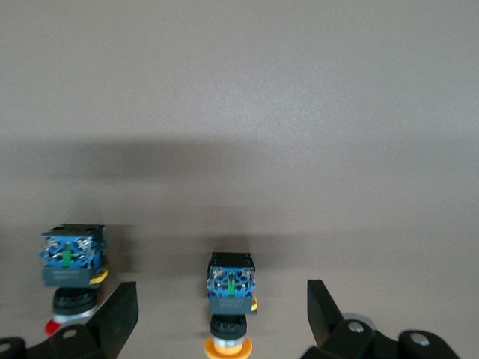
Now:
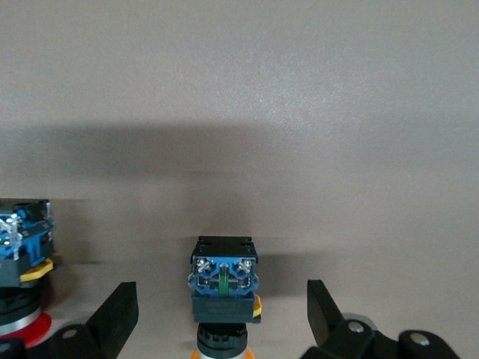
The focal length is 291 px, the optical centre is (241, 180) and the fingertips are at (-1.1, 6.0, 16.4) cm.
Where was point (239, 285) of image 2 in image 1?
[242, 287]
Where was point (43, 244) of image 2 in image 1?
[101, 258]
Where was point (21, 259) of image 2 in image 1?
[91, 268]
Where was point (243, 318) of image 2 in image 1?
[244, 311]
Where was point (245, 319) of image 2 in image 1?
[245, 312]
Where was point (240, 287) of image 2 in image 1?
[243, 289]
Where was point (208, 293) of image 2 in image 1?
[220, 293]
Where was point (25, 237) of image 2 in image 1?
[94, 253]
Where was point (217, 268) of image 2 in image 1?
[227, 275]
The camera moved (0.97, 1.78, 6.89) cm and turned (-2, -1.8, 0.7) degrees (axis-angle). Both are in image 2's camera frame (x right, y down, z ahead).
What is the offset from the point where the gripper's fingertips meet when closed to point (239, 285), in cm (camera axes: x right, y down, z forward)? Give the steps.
In image 1: (242, 287)
Lens distortion: small
Corrected for the turn = (242, 287) rotated by (2, 1.8, -0.7) degrees = (252, 276)
Parallax in x = 252 - 239 = 13 px
Pixels from centre = 252 - 241 = 11 px
Depth = (focal length * move right - pixels from centre * move ahead) / parallax = (291 * 0.97 - 11 * 6.89) / 13 = (282.27 - 75.79) / 13 = 206.48 / 13 = 15.9 cm
Right of the camera = (x - centre x) * depth / focal length = (239 - 241) * 15.9 / 291 = -0.1 cm
Down from the camera = (y - centre y) * depth / focal length = (285 - 180) * 15.9 / 291 = 5.7 cm
From the fingertips = (right, down, depth) - fingertips = (-0.1, 5.7, 15.9) - (-1.1, 6.0, 16.4) = (1.0, -0.3, -0.5) cm
Between the fingers? yes
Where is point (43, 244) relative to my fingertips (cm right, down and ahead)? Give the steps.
In image 1: (101, 258)
Lens distortion: small
Corrected for the turn = (101, 258) rotated by (2, 1.8, -0.7) degrees = (114, 248)
Parallax in x = 114 - 43 = 71 px
Pixels from centre = 114 - 241 = -127 px
Depth = (focal length * move right - pixels from centre * move ahead) / parallax = (291 * 0.97 - (-127) * 6.89) / 71 = (282.27 - (-875.03)) / 71 = 1157.3 / 71 = 16.3 cm
Right of the camera ~ -11.2 cm
Down from the camera ~ 3.7 cm
From the fingertips = (right, down, depth) - fingertips = (-11.2, 3.7, 16.3) - (-1.1, 6.0, 16.4) = (-10.1, -2.3, -0.1) cm
Between the fingers? no
